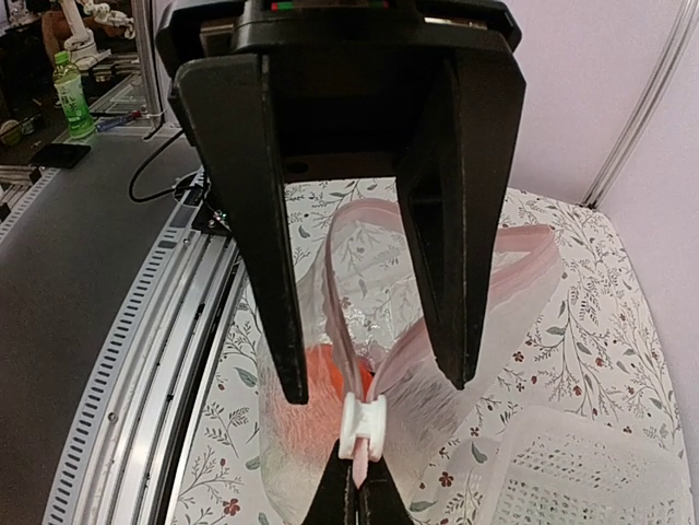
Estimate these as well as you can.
Prompt: How much distance separates the camera from the spot at (x=548, y=103) in centimeters?
Response: 62.6

Prompt: How much distance separates the camera from the spot at (x=241, y=221) in centimeters?
Response: 7.3

Prompt: How much distance separates the camera from the spot at (x=438, y=331) in centimeters?
Response: 10.1

Prompt: How much distance separates the camera from the spot at (x=86, y=22) in centimeters?
Response: 86.2

Prompt: How much distance separates the camera from the spot at (x=260, y=396) in centimeters?
Response: 38.8

Prompt: How much distance separates the camera from the spot at (x=656, y=286) in centimeters?
Response: 53.7

Prompt: Could you work out the distance between the spot at (x=86, y=22) and the spot at (x=260, y=396) in centimeters?
Response: 133.6

